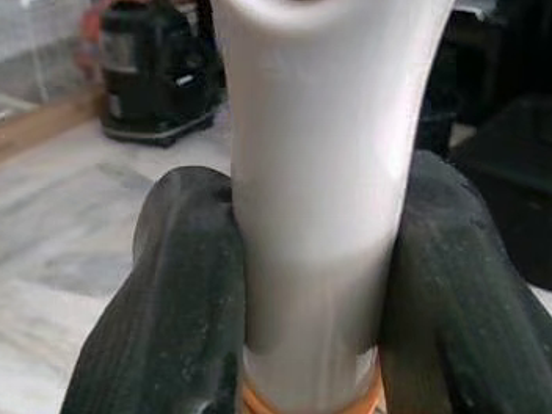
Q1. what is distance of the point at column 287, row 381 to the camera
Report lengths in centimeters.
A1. approximately 9.2 centimeters

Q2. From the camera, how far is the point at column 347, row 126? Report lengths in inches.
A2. approximately 2.6 inches

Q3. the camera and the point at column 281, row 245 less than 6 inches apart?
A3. yes

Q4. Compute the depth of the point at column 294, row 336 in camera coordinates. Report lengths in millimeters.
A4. approximately 86 millimeters

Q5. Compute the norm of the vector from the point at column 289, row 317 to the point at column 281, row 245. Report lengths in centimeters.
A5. approximately 1.2 centimeters

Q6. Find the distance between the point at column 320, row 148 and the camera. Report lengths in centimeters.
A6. approximately 6.8 centimeters

